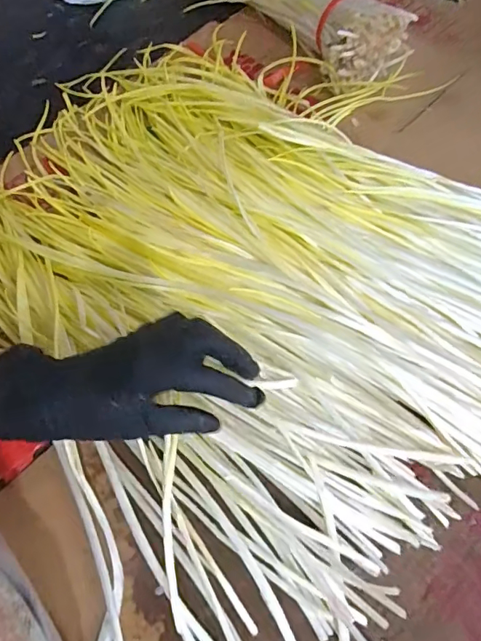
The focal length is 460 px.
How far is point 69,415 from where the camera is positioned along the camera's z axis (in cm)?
30.7

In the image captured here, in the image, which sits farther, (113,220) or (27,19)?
(27,19)

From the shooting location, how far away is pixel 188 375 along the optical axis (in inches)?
12.25

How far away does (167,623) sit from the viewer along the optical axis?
33.9 centimetres

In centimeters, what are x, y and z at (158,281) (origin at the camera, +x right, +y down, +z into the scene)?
(-7.3, -3.7, 41.7)

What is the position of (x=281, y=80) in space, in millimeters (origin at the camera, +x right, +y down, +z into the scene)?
(46, -270, 493)

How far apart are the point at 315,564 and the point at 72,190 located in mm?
390

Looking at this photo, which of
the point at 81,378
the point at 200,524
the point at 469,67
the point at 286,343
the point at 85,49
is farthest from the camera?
the point at 85,49

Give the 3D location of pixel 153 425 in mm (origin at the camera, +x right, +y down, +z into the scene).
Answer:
(-57, 67, 316)

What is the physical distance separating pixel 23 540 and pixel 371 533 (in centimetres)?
25.5

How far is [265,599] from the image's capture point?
338 millimetres

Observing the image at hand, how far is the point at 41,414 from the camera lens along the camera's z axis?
30.3 centimetres

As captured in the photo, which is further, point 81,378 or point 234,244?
point 234,244

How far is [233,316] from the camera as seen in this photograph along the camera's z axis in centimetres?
40.2

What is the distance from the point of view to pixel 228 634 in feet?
1.10

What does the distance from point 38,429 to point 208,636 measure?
0.586ft

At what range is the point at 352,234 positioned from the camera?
417 mm

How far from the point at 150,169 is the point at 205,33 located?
23.9 cm

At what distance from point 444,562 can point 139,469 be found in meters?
0.23

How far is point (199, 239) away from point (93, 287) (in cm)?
10.6

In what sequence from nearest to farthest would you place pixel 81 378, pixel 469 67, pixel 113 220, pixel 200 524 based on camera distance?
1. pixel 81 378
2. pixel 200 524
3. pixel 113 220
4. pixel 469 67

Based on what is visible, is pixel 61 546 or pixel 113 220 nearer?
pixel 61 546

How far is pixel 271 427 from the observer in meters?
0.37
